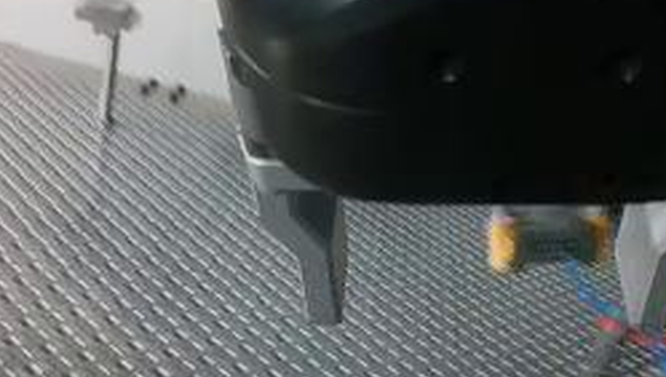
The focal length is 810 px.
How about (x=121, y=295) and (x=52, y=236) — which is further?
(x=52, y=236)

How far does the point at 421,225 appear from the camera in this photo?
72.8 centimetres

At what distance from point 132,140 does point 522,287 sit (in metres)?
0.369

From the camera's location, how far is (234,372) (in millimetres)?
471

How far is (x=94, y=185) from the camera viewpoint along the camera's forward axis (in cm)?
65.5

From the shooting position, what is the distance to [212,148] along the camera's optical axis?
0.787 metres

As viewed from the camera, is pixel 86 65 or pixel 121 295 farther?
pixel 86 65

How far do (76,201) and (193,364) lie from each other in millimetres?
207

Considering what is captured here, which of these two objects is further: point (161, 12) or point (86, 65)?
point (161, 12)

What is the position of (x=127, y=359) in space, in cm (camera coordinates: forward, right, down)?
(46.4, -11.4, 9.6)

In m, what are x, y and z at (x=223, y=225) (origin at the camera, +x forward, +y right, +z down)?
(0.641, -0.084, 0.029)

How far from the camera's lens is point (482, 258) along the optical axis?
693mm

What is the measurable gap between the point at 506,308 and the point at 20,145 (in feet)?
1.349

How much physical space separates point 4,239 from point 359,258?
248mm

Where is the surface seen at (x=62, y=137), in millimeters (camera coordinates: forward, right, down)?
(730, -227, -41)

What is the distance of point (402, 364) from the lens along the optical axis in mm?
514

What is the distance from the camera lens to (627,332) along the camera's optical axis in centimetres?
27.1

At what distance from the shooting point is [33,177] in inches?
25.44

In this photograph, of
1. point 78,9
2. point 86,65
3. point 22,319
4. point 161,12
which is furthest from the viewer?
point 161,12

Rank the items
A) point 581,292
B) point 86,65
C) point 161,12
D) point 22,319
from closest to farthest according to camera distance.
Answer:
point 22,319
point 581,292
point 86,65
point 161,12

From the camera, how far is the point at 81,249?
0.563 m

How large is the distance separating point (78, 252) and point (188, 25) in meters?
0.531
